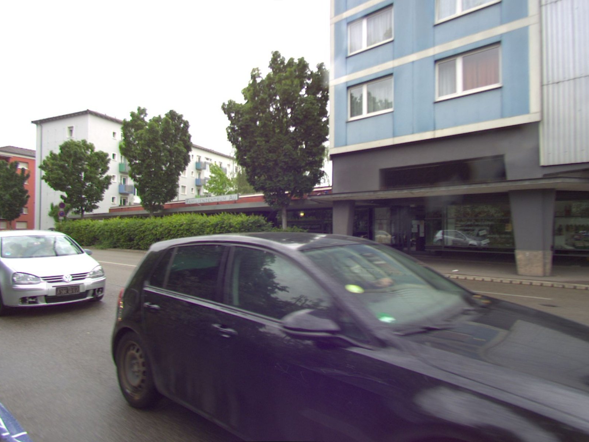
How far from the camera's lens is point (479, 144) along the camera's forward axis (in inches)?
498

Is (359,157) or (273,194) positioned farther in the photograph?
(273,194)

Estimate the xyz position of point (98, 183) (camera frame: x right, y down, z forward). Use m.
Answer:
(-19.79, -3.66, 36.41)

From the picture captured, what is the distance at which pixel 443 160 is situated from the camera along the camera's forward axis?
43.7ft

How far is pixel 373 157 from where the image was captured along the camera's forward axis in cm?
1513

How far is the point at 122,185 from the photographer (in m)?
48.3

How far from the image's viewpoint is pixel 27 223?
67730 mm

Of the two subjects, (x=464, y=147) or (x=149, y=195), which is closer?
(x=464, y=147)

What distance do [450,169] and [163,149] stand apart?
778 inches

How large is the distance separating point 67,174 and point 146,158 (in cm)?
1430

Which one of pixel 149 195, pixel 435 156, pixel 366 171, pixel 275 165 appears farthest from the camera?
pixel 149 195

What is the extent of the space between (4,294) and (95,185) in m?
33.8

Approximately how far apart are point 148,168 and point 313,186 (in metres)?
13.6

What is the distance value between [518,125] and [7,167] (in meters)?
64.9

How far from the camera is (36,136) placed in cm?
4745

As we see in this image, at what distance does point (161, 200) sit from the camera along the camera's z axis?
27242 mm

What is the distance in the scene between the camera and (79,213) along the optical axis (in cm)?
3627

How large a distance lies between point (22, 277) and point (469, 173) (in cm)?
1673

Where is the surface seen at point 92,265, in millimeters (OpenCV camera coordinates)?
(-3866, 827, 6902)

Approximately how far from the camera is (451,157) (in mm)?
13165

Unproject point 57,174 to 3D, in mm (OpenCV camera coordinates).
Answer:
(-22057, -4235, 33413)

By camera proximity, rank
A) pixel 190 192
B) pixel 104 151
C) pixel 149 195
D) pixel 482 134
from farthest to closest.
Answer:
pixel 190 192, pixel 104 151, pixel 149 195, pixel 482 134

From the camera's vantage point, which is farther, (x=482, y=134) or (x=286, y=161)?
(x=286, y=161)
